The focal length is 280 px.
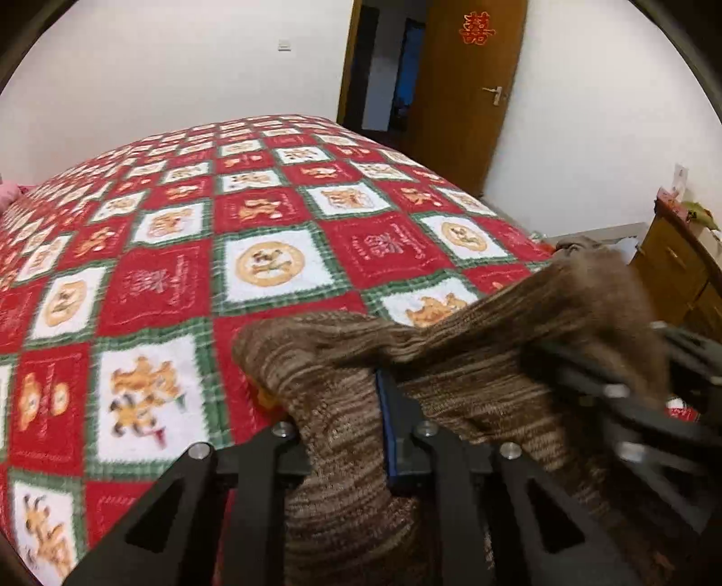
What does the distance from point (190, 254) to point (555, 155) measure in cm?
205.7

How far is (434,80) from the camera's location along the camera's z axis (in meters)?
1.76

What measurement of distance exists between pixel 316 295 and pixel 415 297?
72 millimetres

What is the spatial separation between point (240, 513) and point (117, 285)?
0.21 meters

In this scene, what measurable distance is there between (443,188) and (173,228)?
0.37 meters

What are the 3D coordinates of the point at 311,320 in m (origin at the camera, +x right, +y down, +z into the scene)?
(-0.019, 0.006, 0.126)

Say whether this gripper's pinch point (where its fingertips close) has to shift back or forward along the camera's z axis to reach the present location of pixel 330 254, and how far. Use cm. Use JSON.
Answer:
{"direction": "forward", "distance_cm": 9.4}

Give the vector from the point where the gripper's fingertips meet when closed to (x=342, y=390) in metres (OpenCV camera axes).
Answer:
(-0.004, -0.003, -0.027)

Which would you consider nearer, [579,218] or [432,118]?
[579,218]

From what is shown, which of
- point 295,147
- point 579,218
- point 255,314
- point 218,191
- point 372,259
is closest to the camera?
point 255,314

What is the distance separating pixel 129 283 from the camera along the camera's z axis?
6.63 inches

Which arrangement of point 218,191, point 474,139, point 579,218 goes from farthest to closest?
point 474,139 > point 579,218 > point 218,191

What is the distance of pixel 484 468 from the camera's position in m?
0.07

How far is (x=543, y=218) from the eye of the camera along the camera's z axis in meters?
1.52

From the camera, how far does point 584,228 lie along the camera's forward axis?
4.072ft

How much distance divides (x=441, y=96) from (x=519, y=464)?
104.51 inches

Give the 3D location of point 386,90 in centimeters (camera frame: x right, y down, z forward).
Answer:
(46.7, -304.4, 299.3)

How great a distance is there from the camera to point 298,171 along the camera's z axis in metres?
0.35

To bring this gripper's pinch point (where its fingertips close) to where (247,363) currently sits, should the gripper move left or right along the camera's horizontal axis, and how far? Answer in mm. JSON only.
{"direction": "left", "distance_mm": 47}

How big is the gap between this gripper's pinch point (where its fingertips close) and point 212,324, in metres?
0.10

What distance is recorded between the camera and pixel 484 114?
1543 mm

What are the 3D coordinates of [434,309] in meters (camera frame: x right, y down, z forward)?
(0.058, 0.002, 0.192)

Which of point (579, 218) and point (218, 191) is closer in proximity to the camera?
point (218, 191)

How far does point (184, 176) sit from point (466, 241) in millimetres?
391

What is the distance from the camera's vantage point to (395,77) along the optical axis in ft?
9.40

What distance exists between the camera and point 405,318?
184 mm

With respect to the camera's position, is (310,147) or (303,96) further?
(303,96)
